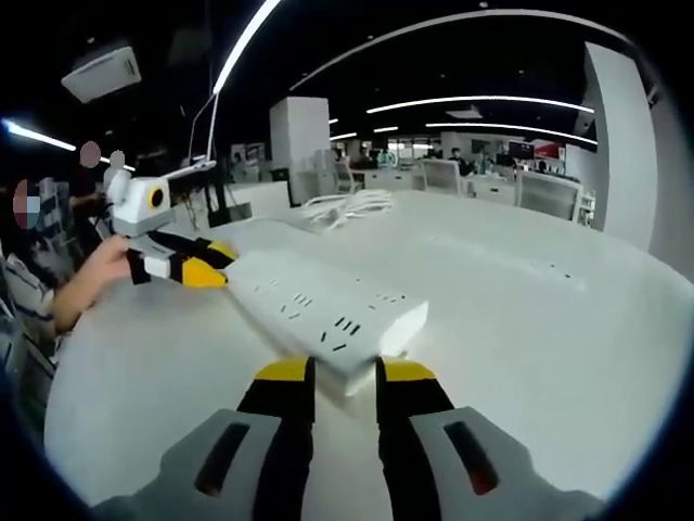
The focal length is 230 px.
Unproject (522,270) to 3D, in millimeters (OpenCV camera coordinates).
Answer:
(234, 14, 242)

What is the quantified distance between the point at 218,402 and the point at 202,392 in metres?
0.016

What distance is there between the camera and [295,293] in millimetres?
196

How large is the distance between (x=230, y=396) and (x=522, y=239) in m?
0.488

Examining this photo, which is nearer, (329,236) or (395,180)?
(329,236)

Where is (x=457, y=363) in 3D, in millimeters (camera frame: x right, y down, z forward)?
(78, 73, 137)

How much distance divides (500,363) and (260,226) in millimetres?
521

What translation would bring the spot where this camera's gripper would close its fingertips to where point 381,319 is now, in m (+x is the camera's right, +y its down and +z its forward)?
(0.012, -0.015, 0.022)

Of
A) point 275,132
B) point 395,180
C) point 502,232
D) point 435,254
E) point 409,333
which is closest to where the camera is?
point 409,333

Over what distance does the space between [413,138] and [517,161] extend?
7.903 feet

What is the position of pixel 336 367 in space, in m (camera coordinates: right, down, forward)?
(-0.006, 0.065, 0.129)

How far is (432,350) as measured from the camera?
15.2 cm

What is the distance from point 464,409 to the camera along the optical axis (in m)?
0.058

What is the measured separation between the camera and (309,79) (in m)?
3.471

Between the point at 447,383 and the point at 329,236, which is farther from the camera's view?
the point at 329,236

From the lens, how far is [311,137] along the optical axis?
173.33 inches

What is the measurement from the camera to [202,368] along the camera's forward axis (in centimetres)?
13.6

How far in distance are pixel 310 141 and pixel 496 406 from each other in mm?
5131

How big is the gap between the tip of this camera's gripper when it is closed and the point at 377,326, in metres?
0.024

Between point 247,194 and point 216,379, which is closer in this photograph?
point 216,379

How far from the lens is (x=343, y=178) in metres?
3.534

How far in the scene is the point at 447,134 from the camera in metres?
4.214

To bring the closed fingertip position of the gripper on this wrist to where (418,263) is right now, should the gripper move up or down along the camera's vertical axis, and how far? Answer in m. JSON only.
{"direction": "up", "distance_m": 0.052}

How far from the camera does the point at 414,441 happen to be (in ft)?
0.164

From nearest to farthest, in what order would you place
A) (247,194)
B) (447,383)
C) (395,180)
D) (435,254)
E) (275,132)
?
1. (447,383)
2. (435,254)
3. (247,194)
4. (395,180)
5. (275,132)

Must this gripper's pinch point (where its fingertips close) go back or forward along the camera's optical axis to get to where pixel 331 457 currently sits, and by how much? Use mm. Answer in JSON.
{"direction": "back", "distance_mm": 40}

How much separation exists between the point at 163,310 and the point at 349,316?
0.711ft
